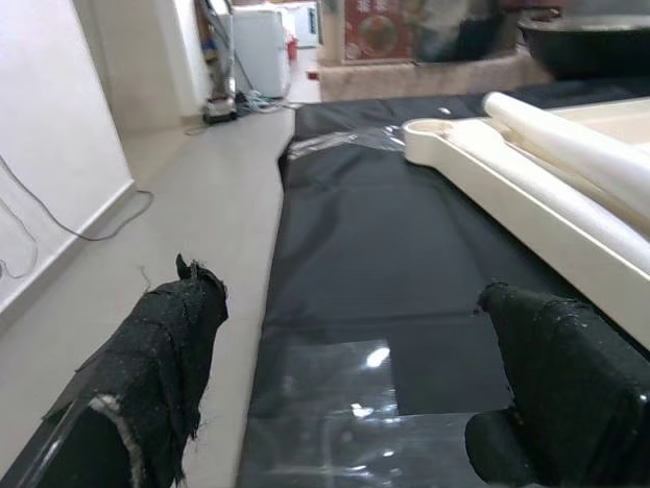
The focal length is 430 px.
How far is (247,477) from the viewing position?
187 mm

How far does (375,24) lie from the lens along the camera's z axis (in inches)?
38.12

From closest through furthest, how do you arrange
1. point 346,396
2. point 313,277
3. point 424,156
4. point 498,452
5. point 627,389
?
point 627,389 < point 498,452 < point 346,396 < point 313,277 < point 424,156

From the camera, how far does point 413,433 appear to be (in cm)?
19.6

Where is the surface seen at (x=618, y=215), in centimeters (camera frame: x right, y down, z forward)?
(20.1, -2.0, 28.7)

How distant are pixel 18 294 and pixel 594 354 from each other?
163.3 centimetres

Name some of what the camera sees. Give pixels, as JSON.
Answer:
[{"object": "clear plastic sheet", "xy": [345, 409]}]

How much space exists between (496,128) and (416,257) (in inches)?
8.55

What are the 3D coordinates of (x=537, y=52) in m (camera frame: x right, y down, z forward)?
(0.395, -0.356, 0.777)

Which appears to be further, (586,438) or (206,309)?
(206,309)

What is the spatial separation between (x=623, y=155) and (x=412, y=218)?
0.15m

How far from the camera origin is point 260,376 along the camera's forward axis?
23.2cm

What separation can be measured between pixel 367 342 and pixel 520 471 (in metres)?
0.17

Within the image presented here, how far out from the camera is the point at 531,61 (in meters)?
0.88

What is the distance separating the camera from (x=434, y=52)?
37.73 inches

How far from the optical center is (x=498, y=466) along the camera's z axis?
0.272ft

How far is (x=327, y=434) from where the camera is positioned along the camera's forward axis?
199 millimetres

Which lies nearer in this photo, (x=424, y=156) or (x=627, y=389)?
(x=627, y=389)
